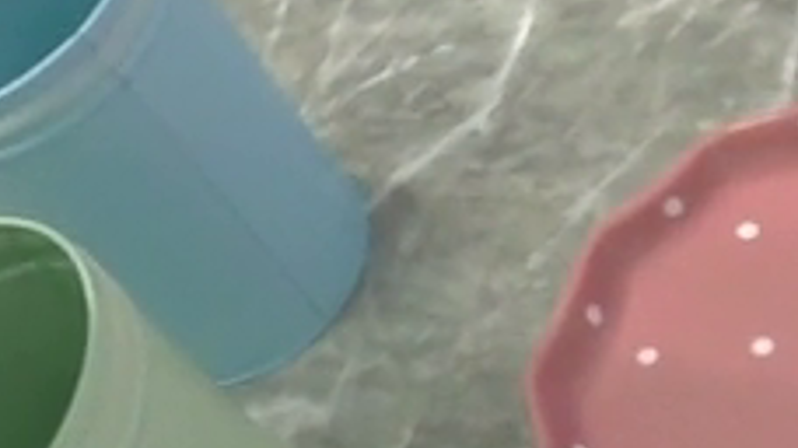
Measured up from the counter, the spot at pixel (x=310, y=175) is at four centimetres.
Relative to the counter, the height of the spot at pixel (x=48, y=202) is eleven centimetres.
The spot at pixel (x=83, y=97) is fourteen centimetres above the counter.
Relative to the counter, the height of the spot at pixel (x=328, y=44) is zero centimetres.
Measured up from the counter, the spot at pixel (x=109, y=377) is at fifteen centimetres.
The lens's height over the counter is thirty-six centimetres.
